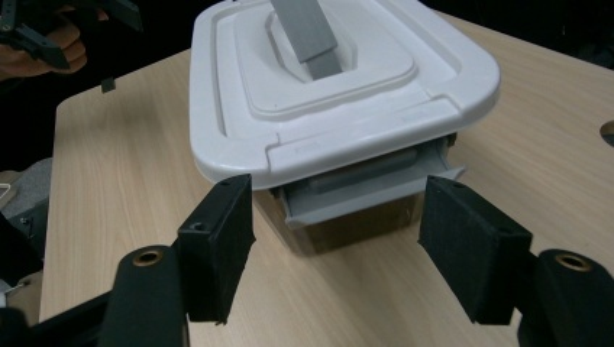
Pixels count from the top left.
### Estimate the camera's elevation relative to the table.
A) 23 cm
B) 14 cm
A

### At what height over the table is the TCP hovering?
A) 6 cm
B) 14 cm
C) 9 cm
B

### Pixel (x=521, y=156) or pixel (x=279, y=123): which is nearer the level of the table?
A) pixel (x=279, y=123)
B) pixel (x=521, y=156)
B

